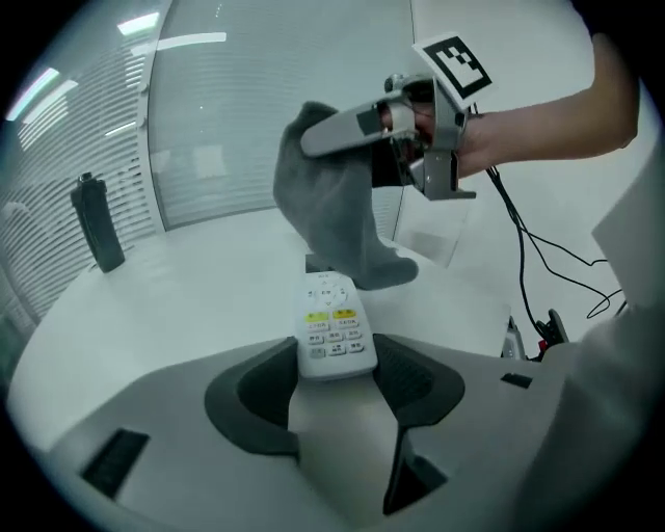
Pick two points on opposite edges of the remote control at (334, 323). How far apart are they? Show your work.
True span ≈ 4.5 cm
Opposite edges: (297, 328), (366, 320)
Span in pixels = √((366 − 297)² + (328 − 320)²) = 69 px
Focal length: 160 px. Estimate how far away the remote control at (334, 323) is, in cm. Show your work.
Distance = focal length × true span / span in pixels = 160 × 4.5 / 69 = 10.4 cm
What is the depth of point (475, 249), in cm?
52.9
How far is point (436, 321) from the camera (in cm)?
13.1
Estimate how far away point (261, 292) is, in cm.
15.7
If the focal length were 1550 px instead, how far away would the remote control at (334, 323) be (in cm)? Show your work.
Distance = focal length × true span / span in pixels = 1550 × 4.5 / 69 = 101.1 cm
